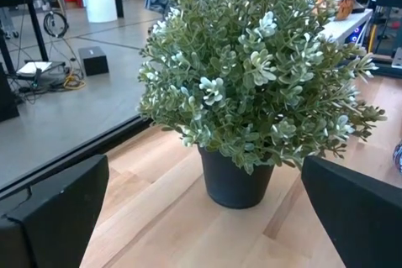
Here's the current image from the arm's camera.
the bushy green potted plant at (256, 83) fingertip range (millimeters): 79
